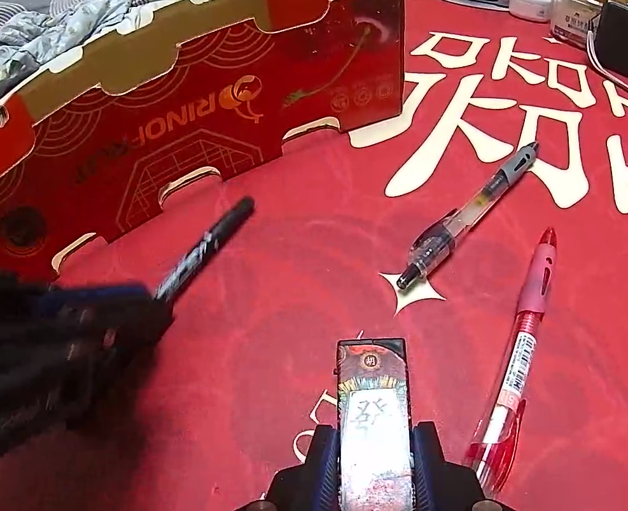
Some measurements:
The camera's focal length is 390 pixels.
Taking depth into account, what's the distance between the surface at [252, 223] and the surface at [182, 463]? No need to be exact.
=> About 117mm apart.
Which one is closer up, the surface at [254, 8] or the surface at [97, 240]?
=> the surface at [254, 8]
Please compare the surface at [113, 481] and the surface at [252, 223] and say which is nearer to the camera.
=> Looks like the surface at [113, 481].
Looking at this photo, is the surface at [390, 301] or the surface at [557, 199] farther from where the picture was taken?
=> The surface at [557, 199], it's more distant.
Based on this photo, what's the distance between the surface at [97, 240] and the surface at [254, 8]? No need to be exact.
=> Straight line: 152mm.
